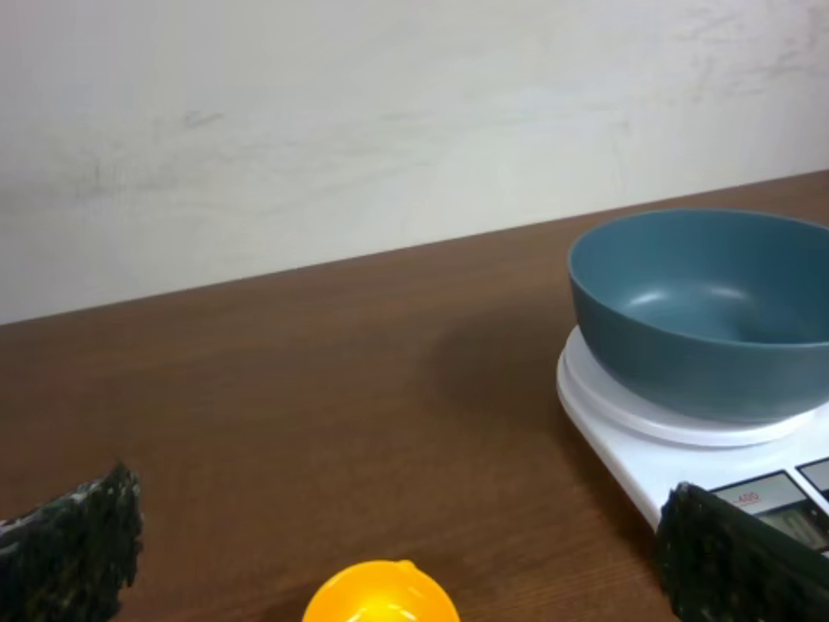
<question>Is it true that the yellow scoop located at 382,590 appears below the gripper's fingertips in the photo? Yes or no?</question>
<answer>Yes</answer>
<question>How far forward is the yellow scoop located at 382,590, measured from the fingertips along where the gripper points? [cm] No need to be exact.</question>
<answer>~10 cm</answer>
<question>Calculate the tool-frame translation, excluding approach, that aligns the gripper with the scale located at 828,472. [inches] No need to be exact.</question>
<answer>Right: 8 in; down: 5 in</answer>
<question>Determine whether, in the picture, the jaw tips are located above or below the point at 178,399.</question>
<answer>Below</answer>
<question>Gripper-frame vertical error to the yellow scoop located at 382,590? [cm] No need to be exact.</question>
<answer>Down: 15 cm</answer>
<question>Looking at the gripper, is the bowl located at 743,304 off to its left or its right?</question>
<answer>Right</answer>
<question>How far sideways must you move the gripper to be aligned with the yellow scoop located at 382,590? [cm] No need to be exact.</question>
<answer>Left: 1 cm</answer>
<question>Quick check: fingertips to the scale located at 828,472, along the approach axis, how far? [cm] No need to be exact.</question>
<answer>~15 cm</answer>
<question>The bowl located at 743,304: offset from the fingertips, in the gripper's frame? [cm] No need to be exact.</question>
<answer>Right: 22 cm; down: 9 cm; forward: 26 cm</answer>
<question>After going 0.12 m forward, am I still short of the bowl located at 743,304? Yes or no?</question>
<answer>Yes</answer>
